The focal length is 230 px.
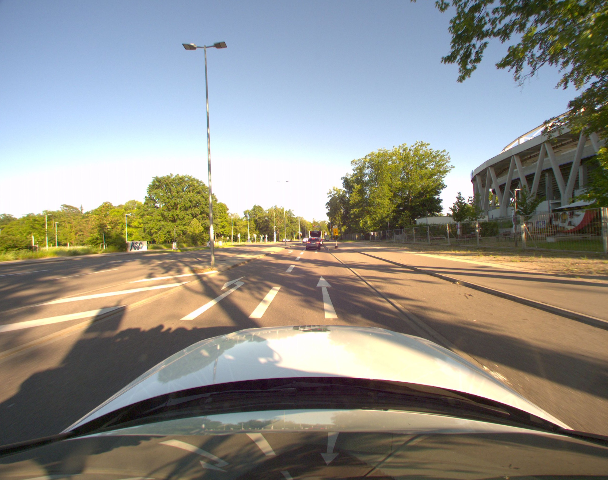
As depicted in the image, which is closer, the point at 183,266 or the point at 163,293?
the point at 163,293

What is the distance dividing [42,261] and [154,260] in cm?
893

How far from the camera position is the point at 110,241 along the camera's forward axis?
1155 inches

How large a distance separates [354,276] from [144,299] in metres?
7.03

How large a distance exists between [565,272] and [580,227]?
24583mm

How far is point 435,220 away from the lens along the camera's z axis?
127 feet

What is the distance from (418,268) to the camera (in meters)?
9.49

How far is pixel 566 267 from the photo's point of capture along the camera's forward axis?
744 centimetres

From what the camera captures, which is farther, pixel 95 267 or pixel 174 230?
pixel 174 230

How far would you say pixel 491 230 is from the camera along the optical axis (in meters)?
36.9

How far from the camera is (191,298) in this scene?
19.9 feet

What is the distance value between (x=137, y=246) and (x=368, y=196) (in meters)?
51.3

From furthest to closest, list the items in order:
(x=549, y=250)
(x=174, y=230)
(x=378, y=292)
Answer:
(x=174, y=230) → (x=549, y=250) → (x=378, y=292)

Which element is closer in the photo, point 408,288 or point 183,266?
point 408,288

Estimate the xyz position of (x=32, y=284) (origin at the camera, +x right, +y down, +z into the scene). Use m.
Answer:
(-9.96, 1.65, 8.21)

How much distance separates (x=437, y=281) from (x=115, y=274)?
13474mm

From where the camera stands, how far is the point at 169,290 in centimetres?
690

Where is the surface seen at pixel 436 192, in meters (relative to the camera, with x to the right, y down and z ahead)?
(32.68, -11.55, 58.02)

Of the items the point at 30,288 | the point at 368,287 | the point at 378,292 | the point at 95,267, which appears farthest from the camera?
the point at 95,267

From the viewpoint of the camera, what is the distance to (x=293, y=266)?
496 inches

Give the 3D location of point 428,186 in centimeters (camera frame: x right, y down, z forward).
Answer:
(3092, -1323, 5829)

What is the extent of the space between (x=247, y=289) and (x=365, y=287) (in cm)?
368

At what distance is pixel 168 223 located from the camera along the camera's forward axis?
5765 cm
